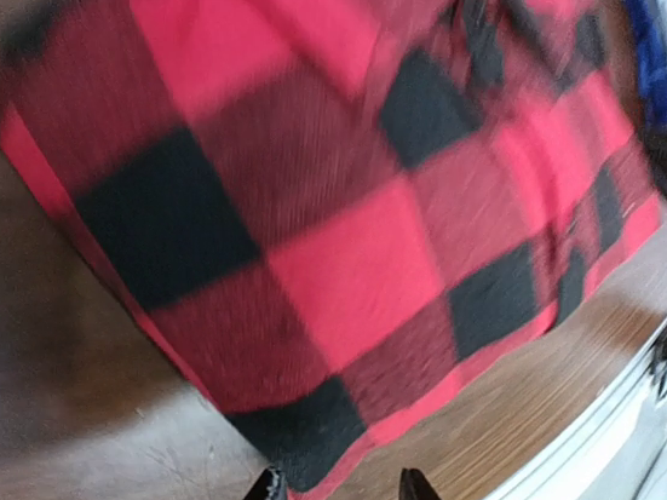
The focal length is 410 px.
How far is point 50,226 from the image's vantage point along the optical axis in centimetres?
9.7

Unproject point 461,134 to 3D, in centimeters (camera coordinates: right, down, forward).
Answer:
(3.5, -3.2, 10.5)

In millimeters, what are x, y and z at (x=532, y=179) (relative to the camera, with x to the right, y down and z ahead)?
(63, -23, 118)

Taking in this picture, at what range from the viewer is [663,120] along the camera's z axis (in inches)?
10.74

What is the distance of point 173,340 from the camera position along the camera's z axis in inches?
4.00

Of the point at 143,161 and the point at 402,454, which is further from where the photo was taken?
the point at 402,454

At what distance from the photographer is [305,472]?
0.115 m

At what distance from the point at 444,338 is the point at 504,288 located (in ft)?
0.086

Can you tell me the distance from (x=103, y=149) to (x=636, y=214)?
23.2cm

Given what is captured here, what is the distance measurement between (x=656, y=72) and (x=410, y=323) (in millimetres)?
360

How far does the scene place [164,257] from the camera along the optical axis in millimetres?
93

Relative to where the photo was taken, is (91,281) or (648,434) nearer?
(91,281)

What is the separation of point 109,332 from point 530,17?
18.8 centimetres

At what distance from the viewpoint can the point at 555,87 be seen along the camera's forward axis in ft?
0.442

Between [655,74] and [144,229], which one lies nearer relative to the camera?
[144,229]

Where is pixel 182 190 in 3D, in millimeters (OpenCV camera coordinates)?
(-34, -14, 88)

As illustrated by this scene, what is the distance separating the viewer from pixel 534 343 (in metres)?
0.220

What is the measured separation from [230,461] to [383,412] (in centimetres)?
6.1

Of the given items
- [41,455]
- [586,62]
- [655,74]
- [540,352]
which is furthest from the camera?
[655,74]

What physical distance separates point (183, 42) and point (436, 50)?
0.065 meters

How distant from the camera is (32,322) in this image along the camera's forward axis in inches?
3.78

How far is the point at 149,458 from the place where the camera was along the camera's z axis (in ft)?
0.383

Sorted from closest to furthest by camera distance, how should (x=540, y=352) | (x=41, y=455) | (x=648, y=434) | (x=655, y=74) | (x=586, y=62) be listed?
(x=41, y=455), (x=586, y=62), (x=540, y=352), (x=655, y=74), (x=648, y=434)
